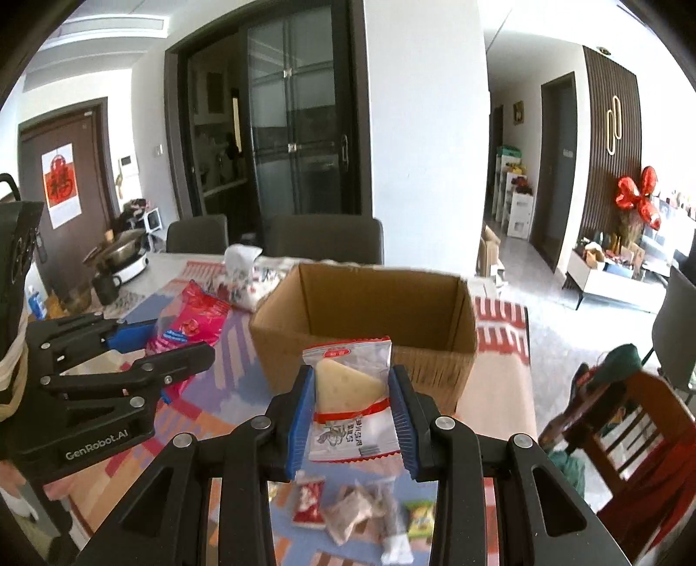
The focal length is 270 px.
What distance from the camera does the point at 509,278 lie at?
6.948ft

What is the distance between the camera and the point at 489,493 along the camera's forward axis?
219mm

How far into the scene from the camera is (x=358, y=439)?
0.340 feet

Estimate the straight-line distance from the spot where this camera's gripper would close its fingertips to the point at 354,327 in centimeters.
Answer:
29.0

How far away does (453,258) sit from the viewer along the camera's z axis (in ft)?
4.668

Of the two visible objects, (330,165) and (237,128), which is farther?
(237,128)

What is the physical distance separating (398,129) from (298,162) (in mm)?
650

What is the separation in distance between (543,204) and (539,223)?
257mm

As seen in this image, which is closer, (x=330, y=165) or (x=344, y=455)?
(x=344, y=455)

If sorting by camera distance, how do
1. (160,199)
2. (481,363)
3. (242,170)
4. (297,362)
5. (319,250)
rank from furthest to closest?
(242,170)
(160,199)
(319,250)
(481,363)
(297,362)

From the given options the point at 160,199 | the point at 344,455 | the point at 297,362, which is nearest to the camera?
the point at 344,455

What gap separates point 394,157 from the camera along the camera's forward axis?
121.2 centimetres

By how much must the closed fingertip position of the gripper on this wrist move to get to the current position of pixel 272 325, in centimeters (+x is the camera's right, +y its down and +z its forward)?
(-9.9, -0.6, 19.0)

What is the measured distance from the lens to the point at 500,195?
3278 mm

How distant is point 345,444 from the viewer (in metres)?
0.103

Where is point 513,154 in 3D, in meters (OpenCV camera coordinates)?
(2.332, -2.103, 2.958)

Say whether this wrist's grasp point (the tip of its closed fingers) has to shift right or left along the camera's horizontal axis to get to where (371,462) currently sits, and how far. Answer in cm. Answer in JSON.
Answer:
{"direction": "right", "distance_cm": 2.2}

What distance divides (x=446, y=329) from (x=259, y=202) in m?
1.657

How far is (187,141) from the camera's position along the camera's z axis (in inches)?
61.22

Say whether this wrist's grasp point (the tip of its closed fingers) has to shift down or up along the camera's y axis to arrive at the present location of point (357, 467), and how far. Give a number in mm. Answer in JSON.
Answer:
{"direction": "down", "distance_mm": 160}

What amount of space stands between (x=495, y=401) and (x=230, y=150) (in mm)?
3562

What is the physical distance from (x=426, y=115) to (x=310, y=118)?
2.196ft

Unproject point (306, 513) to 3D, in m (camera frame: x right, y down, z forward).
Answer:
(-0.047, 0.219, 0.208)

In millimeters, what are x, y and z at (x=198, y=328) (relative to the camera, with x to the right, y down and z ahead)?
(-91, 17, 140)

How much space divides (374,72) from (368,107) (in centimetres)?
20.7

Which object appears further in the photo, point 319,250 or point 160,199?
point 160,199

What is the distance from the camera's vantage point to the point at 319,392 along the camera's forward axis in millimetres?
116
